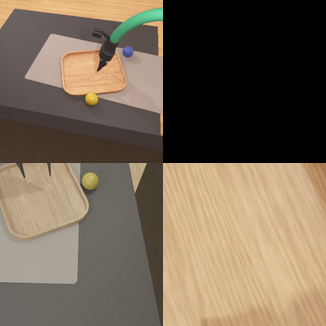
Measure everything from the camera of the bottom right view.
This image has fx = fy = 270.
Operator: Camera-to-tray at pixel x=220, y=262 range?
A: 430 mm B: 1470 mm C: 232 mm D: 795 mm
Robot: C
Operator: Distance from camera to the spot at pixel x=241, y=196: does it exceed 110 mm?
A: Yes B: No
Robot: A
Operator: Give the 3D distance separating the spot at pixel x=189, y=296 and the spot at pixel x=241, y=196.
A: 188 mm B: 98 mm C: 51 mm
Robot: B
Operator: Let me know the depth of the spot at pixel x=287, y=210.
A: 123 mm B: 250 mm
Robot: B
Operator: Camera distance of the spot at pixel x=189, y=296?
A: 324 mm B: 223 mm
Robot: B
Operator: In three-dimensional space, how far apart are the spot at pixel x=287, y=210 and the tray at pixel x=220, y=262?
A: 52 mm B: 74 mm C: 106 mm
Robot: B
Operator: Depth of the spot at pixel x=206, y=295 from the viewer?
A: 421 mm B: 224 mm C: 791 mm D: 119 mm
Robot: B
